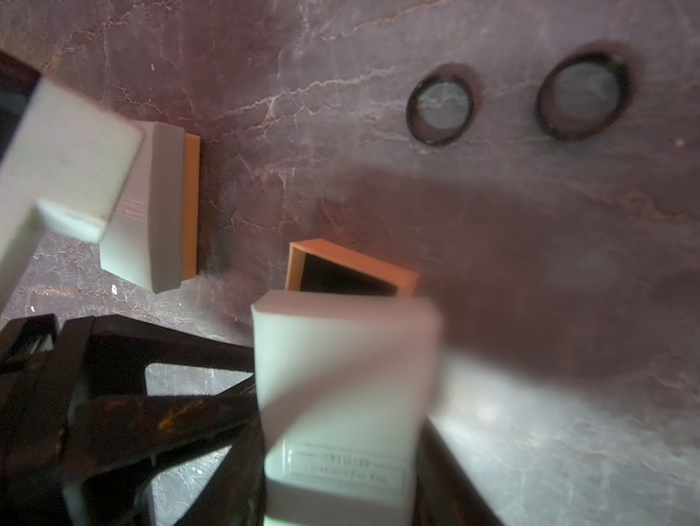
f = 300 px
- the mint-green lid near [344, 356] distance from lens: 8 centimeters
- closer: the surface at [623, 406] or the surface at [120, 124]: The surface at [120, 124]
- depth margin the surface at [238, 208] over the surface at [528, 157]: 5 centimeters
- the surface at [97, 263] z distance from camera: 22 centimeters
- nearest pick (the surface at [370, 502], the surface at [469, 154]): The surface at [370, 502]
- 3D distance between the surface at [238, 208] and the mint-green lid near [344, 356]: 11 centimeters
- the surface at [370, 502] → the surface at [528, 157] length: 11 centimeters
